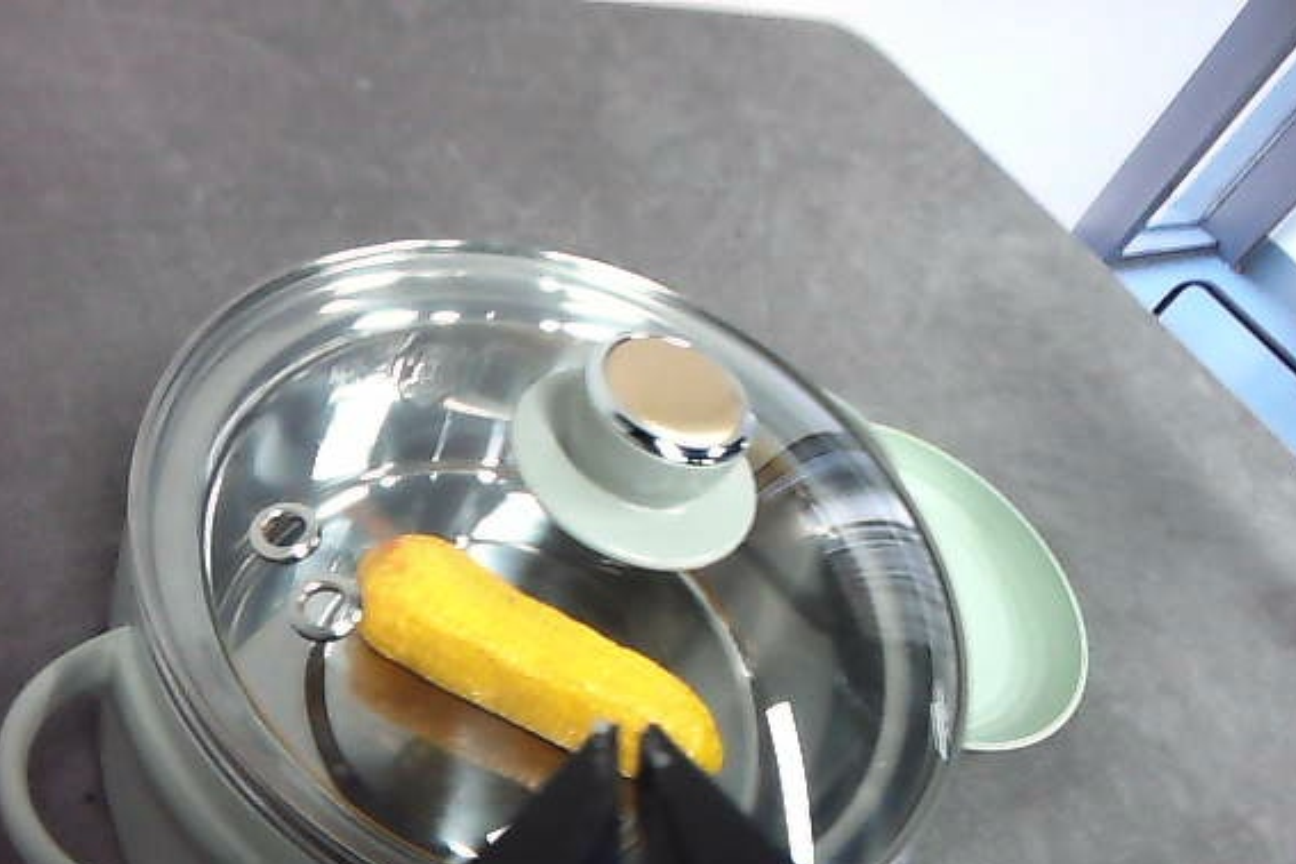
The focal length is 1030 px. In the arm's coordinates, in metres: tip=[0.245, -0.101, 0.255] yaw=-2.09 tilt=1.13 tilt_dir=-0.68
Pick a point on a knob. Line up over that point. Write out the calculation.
Knob: at (664, 412)
Where the gripper would land: below the picture
Gap right in the picture ≈ 0.024 m
Gap up in the picture ≈ 0.133 m
Picture right, in the arm's axes = (cos(yaw), sin(yaw)) = (cos(-2.09), sin(-2.09)) = (-0.496, -0.868)
Picture up, in the arm's axes = (-sin(yaw), cos(yaw)) = (0.868, -0.496)
Move = gap right · picture right + gap up · picture up = 0.024 · (-0.496, -0.868) + 0.133 · (0.868, -0.496) = (0.104, -0.087) m
Goal = tip + move = (0.245, -0.101) + (0.104, -0.087) = (0.349, -0.188) m
Distance to move = √(0.104² + (-0.087)²) = 0.136 m
Lined up before the move (within 0.02 m)? 0.136 ≥ 0.02, so no
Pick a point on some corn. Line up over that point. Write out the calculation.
Corn: at (533, 652)
Where the gripper would land: below the picture
Gap right in the picture ≈ 0.021 m
Gap up in the picture ≈ 0.135 m
Picture right, in the arm's axes = (cos(yaw), sin(yaw)) = (cos(-2.09), sin(-2.09)) = (-0.496, -0.868)
Picture up, in the arm's axes = (-sin(yaw), cos(yaw)) = (0.868, -0.496)
Move = gap right · picture right + gap up · picture up = 0.021 · (-0.496, -0.868) + 0.135 · (0.868, -0.496) = (0.107, -0.085) m
Goal = tip + move = (0.245, -0.101) + (0.107, -0.085) = (0.352, -0.186) m
Distance to move = √(0.107² + (-0.085)²) = 0.137 m
Lined up before the move (within 0.02 m)? 0.137 ≥ 0.02, so no
